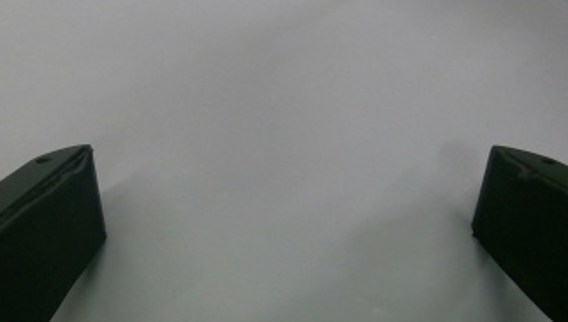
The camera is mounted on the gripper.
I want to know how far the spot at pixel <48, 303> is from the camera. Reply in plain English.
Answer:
The range from the camera to the spot at pixel <48, 303> is 6 centimetres.
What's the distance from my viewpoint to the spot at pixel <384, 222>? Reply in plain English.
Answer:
From where the picture was taken, the spot at pixel <384, 222> is about 10 centimetres away.
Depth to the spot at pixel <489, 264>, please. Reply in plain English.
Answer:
From the viewpoint of this photo, the spot at pixel <489, 264> is 10 centimetres away.
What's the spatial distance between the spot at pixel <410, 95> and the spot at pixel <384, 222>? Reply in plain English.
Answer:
distance from the spot at pixel <410, 95> to the spot at pixel <384, 222> is roughly 4 centimetres
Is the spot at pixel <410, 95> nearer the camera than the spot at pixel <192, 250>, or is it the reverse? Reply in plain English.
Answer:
Of the spot at pixel <410, 95> and the spot at pixel <192, 250>, the one in front from the camera's view is the spot at pixel <192, 250>.
